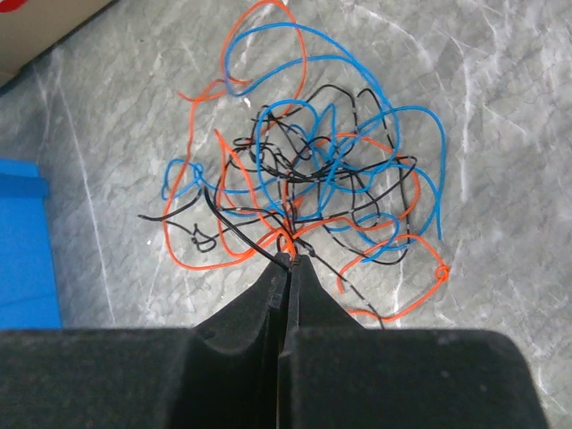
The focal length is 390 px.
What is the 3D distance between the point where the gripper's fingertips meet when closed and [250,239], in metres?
0.124

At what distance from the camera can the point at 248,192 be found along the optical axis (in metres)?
0.271

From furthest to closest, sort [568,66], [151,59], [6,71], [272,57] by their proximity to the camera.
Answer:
[6,71]
[151,59]
[272,57]
[568,66]

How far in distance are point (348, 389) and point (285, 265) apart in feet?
0.314

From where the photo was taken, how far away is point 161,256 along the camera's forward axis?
0.298 meters

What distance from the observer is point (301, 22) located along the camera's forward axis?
25.6 cm

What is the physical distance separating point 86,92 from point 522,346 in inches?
14.22

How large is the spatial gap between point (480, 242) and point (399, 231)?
0.047m

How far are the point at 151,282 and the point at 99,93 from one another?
0.517 feet

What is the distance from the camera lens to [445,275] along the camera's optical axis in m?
0.216

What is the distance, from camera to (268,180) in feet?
0.866

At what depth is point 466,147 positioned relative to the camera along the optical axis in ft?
0.724

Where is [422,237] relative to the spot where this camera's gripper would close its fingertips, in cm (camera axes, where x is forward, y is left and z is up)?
(8.1, -8.0, 0.4)

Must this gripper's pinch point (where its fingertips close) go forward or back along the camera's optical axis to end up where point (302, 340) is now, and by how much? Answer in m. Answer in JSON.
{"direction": "back", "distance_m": 0.117}

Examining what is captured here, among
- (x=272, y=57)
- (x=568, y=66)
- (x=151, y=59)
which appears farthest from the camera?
(x=151, y=59)

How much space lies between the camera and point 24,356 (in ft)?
0.108

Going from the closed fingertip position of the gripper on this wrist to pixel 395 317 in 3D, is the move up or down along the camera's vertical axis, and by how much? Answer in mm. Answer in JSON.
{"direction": "down", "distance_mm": 44}

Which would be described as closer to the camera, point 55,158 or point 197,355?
point 197,355

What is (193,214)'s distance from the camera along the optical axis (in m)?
0.287

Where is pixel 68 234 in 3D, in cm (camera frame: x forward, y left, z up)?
(33.1, 18.1, -1.7)

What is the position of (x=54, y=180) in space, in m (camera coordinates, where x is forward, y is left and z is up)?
(0.336, 0.195, 0.028)

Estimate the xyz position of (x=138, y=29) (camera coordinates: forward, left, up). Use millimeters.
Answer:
(303, 113, 143)

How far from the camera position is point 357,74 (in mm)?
243

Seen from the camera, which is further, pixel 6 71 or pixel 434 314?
pixel 6 71

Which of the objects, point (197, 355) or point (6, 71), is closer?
point (197, 355)

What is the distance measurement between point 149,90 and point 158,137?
0.121 feet

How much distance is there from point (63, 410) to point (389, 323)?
228 millimetres
